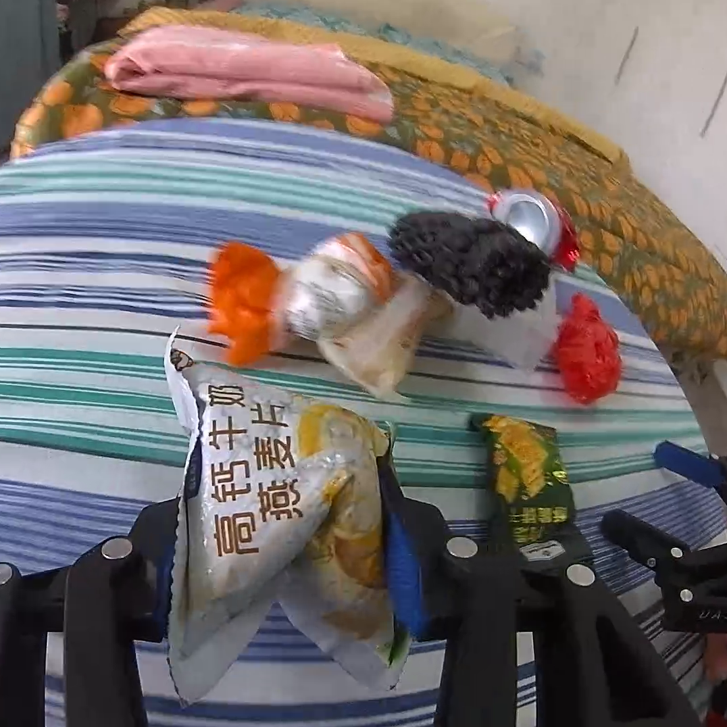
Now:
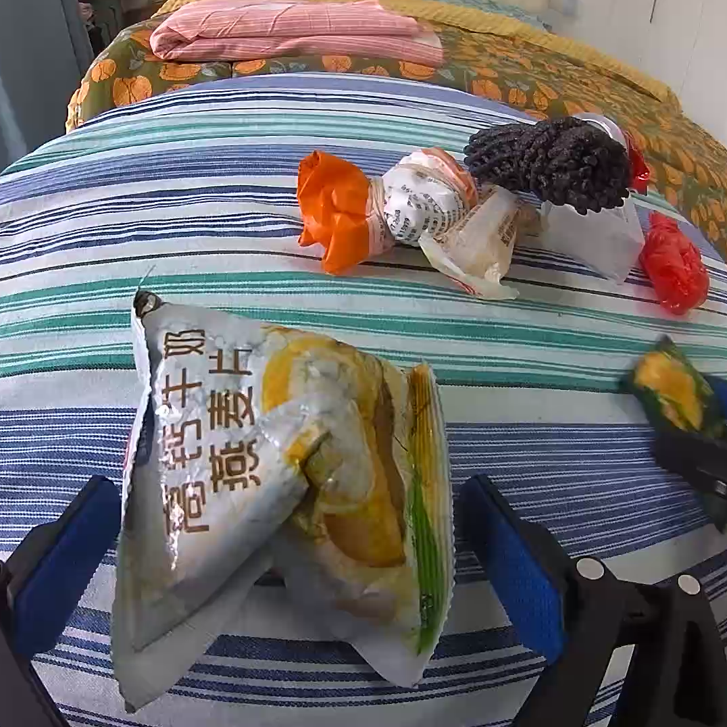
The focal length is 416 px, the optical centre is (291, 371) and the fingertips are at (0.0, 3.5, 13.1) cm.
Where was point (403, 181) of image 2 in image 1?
[313, 276]
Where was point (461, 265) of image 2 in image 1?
[356, 370]
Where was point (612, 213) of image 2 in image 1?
[524, 313]
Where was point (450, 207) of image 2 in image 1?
[355, 307]
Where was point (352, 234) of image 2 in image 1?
[255, 330]
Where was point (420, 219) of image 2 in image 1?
[321, 320]
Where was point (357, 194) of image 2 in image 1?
[263, 290]
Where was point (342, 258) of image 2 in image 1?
[245, 351]
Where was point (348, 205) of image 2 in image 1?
[254, 300]
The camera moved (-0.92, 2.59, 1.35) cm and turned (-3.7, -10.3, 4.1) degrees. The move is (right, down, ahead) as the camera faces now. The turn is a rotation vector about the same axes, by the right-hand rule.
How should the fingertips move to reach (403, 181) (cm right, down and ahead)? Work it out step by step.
Same point in image 1: (313, 276)
Lens distortion: too large to triangulate
Depth ≈ 15.9 cm
Right of the camera ≈ 4.8 cm
Down from the camera ≈ -8.1 cm
From the fingertips = (right, down, depth) − fingertips = (4.8, -8.1, 15.9) − (0.0, 3.5, 13.1) = (4.8, -11.6, 2.8) cm
Between the fingers? no
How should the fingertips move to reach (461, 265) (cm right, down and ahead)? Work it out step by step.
Same point in image 1: (356, 370)
Lens distortion: too large to triangulate
Depth ≈ 14.3 cm
Right of the camera ≈ 6.4 cm
Down from the camera ≈ -3.9 cm
From the fingertips = (right, down, depth) − fingertips = (6.4, -3.9, 14.3) − (0.0, 3.5, 13.1) = (6.4, -7.4, 1.2) cm
Between the fingers? no
